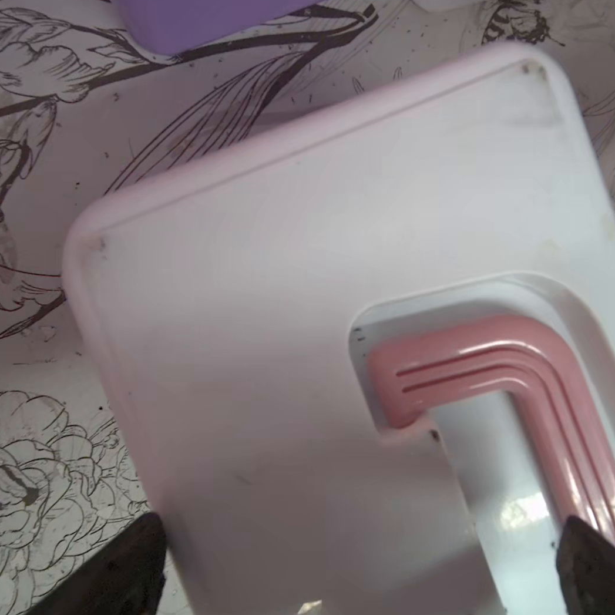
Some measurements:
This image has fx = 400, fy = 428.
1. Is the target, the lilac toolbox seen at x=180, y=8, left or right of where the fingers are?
Left
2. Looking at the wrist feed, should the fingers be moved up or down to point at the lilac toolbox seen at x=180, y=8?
Up
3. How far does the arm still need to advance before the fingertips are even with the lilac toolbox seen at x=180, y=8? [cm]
About 17.4 centimetres
